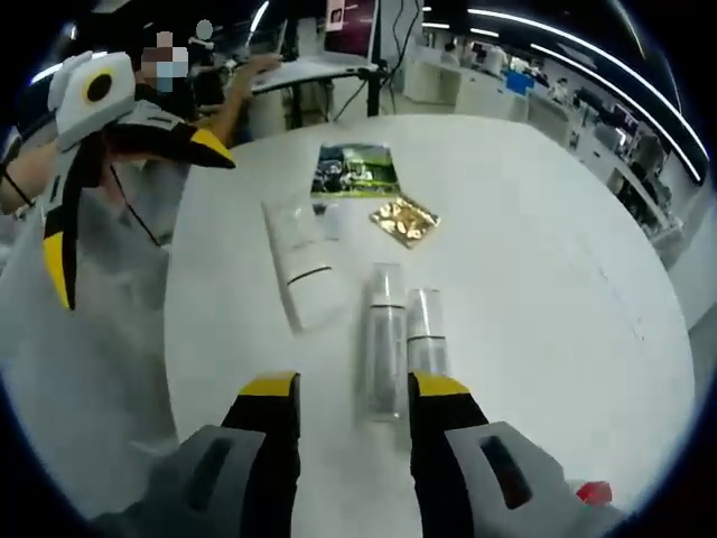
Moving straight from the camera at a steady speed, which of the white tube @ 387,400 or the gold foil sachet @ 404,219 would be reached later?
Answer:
the gold foil sachet
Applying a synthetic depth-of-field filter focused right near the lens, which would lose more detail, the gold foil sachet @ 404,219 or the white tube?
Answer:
the gold foil sachet
